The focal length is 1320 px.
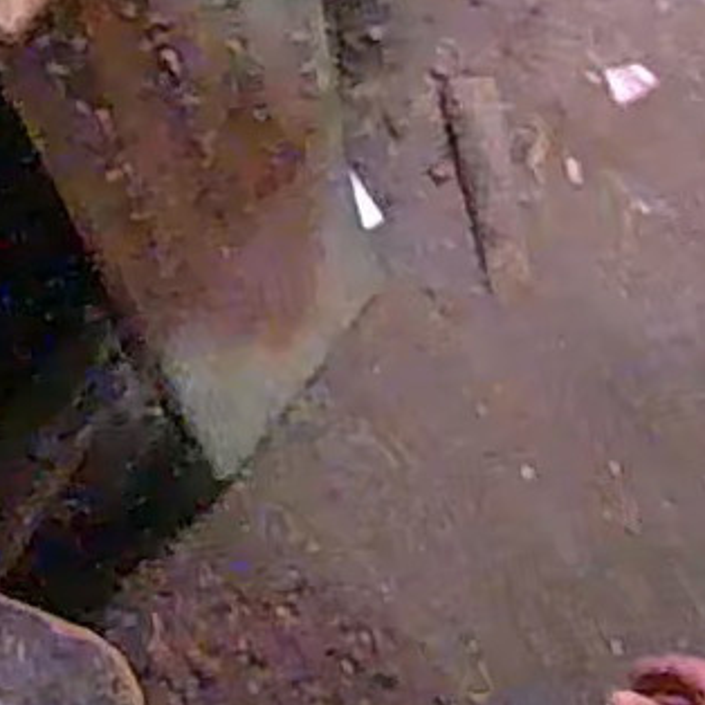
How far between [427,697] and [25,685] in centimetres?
42.6

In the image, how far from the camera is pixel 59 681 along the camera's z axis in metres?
1.25

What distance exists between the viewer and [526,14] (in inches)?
67.17

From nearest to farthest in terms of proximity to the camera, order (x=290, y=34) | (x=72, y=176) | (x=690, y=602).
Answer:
(x=72, y=176) < (x=290, y=34) < (x=690, y=602)

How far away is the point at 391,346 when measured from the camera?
1476 millimetres

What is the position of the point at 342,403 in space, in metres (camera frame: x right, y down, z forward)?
(-0.012, 0.055, 1.439)

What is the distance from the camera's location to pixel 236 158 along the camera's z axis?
113.1 cm

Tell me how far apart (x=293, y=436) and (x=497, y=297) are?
1.075ft

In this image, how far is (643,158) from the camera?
1.66 m

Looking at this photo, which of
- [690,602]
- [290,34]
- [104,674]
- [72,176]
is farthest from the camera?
[690,602]

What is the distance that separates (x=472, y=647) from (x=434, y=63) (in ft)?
2.37

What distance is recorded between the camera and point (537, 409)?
1517 mm

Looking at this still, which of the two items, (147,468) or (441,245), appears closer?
(147,468)

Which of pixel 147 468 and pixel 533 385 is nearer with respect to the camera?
pixel 147 468

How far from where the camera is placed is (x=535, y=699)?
1.39 m

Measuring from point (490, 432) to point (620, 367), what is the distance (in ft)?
0.62

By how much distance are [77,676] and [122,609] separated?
103mm

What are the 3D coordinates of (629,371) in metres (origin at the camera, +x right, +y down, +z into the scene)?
(0.323, 0.022, 1.569)

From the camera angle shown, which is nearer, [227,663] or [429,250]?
[227,663]

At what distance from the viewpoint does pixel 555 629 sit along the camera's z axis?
4.626 ft

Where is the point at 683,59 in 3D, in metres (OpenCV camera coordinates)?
(0.420, -0.373, 1.694)

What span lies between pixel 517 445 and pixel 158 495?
406mm

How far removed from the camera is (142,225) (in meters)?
1.06
